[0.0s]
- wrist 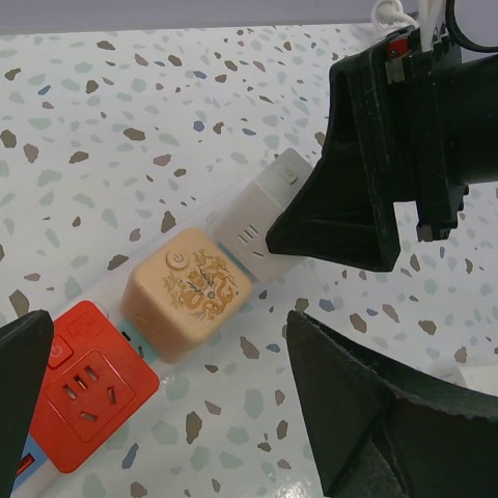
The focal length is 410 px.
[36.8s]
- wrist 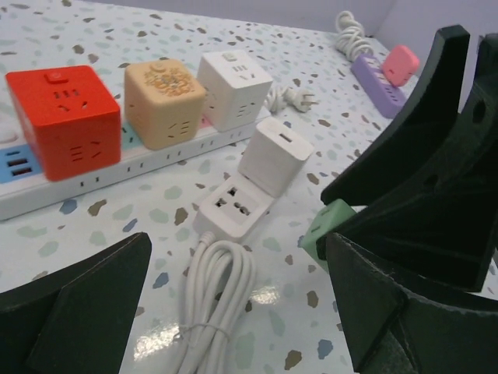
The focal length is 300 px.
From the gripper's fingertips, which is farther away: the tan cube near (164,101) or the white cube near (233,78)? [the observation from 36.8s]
white cube
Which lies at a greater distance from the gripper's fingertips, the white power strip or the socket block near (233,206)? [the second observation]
white power strip
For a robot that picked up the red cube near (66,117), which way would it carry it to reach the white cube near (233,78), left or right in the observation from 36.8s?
right
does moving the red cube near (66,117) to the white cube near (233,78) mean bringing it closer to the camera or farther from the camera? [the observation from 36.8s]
farther
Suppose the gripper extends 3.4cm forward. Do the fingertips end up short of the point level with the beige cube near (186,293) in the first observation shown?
yes
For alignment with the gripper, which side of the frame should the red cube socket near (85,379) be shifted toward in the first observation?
right
